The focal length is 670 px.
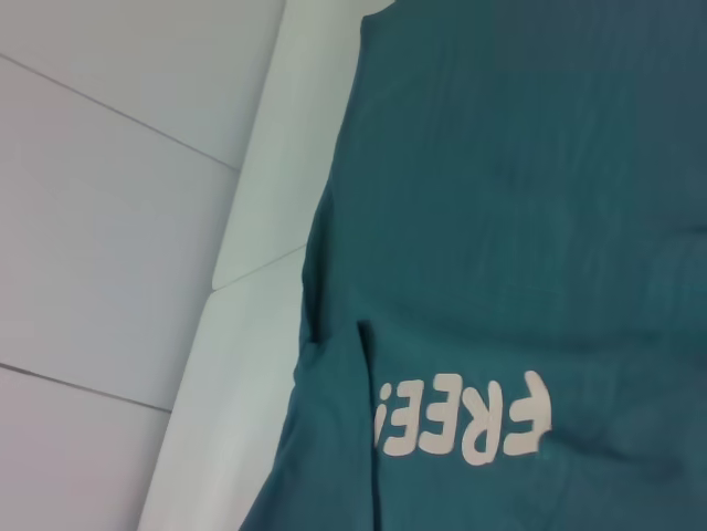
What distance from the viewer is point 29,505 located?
0.815 metres

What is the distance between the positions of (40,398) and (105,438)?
0.096 meters

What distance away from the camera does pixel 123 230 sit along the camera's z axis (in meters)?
0.931

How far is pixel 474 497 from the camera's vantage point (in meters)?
0.399

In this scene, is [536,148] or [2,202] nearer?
[536,148]

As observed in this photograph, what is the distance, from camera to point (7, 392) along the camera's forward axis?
82.3cm

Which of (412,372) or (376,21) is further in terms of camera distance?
(376,21)

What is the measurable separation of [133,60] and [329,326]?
0.586 m

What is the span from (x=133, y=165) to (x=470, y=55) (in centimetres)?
55.7

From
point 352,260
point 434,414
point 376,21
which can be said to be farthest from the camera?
point 376,21

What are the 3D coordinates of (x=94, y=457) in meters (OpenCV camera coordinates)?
(-0.341, 0.243, 0.866)

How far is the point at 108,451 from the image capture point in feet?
2.875

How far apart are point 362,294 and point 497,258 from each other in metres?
0.164

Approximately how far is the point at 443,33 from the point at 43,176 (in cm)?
55.8

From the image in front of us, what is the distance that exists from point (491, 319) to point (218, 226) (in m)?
0.653

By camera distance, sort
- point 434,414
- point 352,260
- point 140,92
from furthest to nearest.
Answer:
point 140,92 > point 352,260 > point 434,414

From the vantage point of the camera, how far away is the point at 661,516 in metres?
0.300

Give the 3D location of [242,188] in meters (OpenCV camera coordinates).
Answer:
(-0.178, -0.119, 1.005)

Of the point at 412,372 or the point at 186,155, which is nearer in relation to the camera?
the point at 412,372

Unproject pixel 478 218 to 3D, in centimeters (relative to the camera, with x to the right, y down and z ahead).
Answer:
(8.7, -3.6, 49.1)

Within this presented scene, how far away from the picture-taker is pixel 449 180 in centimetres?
54.2

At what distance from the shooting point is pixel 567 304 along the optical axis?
1.281 ft

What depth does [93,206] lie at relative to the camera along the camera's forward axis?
91.3 cm
